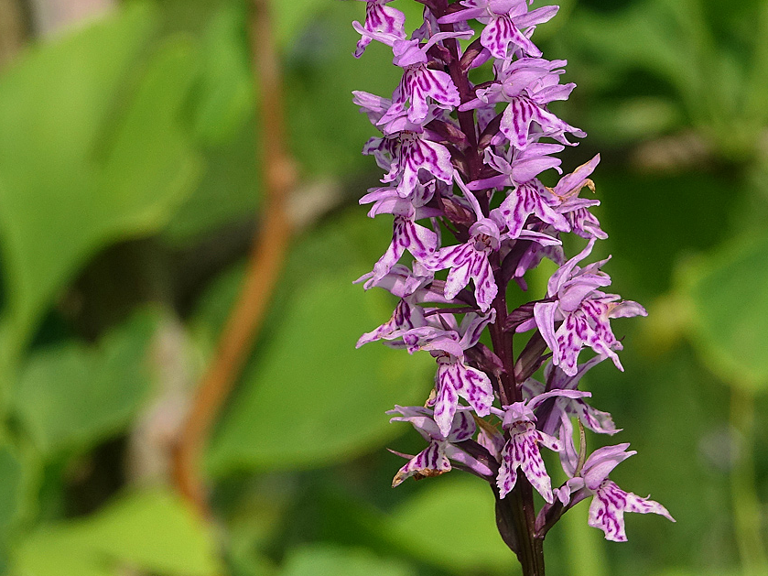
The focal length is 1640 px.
Q: What's the depth of the green leaf near (83,149) in this frame? Give it in m.
A: 0.279
Q: How far are the point at (169,94) and the green leaf near (83,149) from each other? Give it in m.
A: 0.020
Q: Is the point at (434,515) less than 0.66 m out from the lens? Reply YES or NO.
A: YES.
Q: is the point at (169,94) further away than 0.1 m from cam
Reply YES or NO.
A: YES.
Q: So which is further, the point at (437,201) or the point at (254,92)?
A: point at (254,92)
